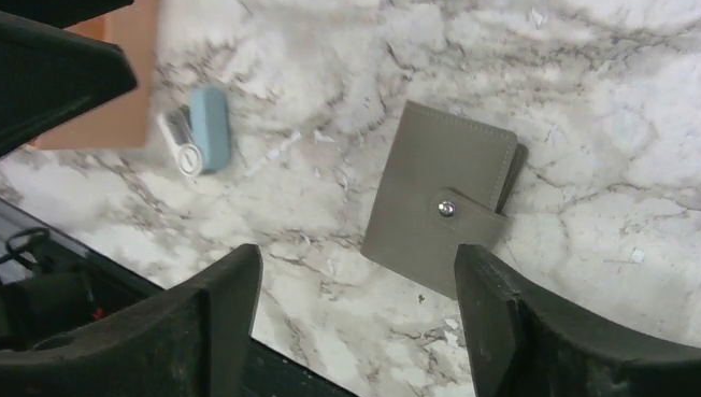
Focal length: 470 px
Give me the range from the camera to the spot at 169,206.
That's 42.1cm.
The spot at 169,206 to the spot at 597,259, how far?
34.3cm or so.
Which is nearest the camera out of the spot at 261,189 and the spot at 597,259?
The spot at 597,259 is nearer.
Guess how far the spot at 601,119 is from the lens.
Its depth is about 24.0cm.
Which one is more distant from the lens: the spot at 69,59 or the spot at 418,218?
Farther: the spot at 418,218
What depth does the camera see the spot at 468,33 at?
Looks like 27.1cm.
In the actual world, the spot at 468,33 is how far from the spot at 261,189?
Around 19.0cm.
